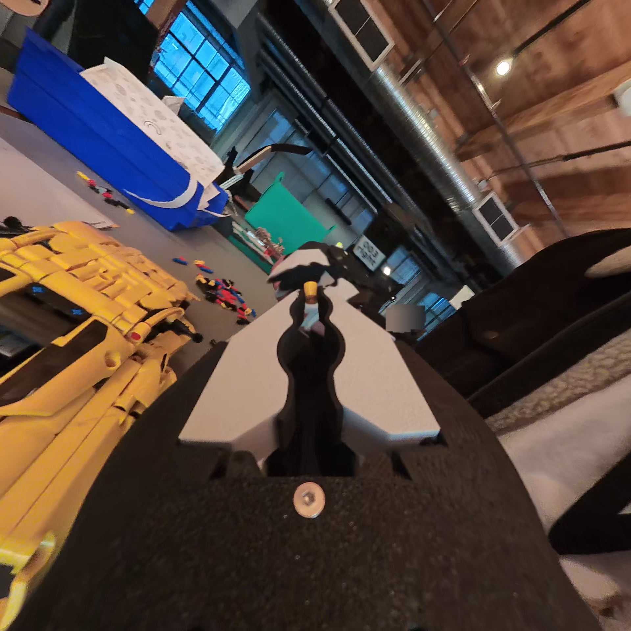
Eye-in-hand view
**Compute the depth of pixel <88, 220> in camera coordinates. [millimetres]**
304 mm.

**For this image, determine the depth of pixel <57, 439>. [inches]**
3.7 in.

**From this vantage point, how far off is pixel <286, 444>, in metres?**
0.077 m.

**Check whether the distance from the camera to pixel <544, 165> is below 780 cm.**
Yes.

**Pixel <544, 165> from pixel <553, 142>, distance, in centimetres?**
34.7 cm.

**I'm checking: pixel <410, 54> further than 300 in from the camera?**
No.

